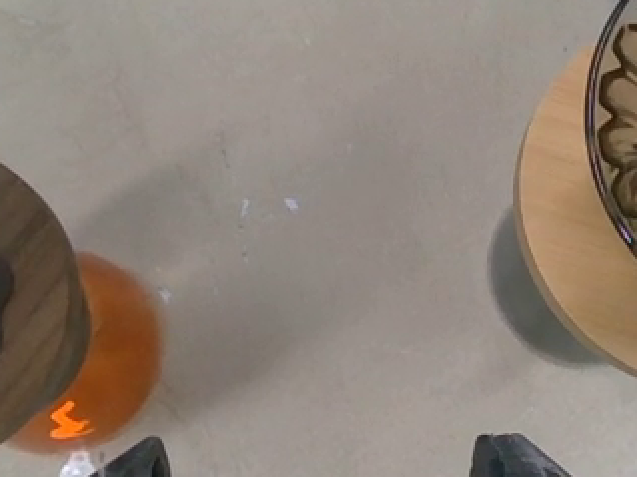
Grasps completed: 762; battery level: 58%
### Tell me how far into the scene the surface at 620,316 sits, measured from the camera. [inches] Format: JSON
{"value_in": 9.6}

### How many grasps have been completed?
The robot has completed 762 grasps.

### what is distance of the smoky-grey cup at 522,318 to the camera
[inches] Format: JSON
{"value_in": 15.2}

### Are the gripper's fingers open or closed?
Open, spread apart

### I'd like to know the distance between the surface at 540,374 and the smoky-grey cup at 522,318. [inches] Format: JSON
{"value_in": 1.0}

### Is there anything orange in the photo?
Yes, there is something orange in the photo.

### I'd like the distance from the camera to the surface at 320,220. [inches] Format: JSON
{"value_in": 15.8}

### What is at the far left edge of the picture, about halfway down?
A dark brown round wooden piece

